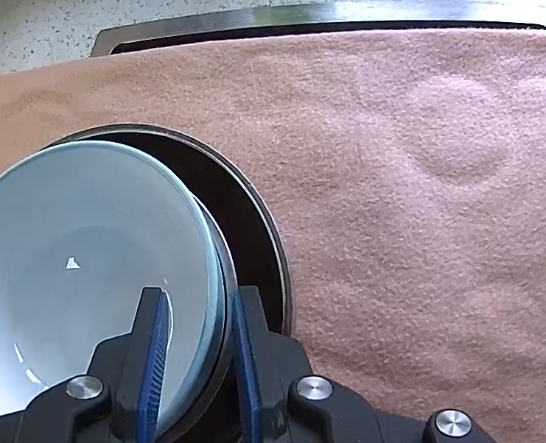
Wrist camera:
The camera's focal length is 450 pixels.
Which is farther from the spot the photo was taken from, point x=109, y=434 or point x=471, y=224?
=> point x=471, y=224
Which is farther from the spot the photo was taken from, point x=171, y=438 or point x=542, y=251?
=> point x=542, y=251
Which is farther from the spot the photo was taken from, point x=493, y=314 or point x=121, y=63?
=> point x=121, y=63
